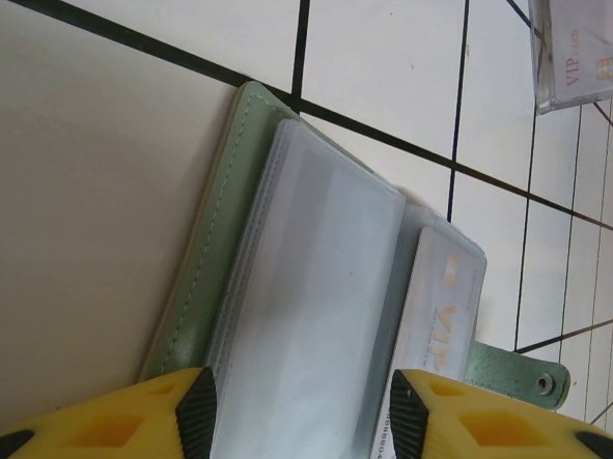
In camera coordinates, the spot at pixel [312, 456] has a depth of 121 millimetres.
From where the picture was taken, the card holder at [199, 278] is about 99 millimetres away.
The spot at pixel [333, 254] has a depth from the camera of 123 millimetres.
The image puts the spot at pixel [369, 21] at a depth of 147 millimetres.
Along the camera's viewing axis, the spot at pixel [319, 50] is 131 millimetres out.
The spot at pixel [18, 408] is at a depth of 77 millimetres.
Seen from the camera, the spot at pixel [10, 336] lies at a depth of 76 millimetres.
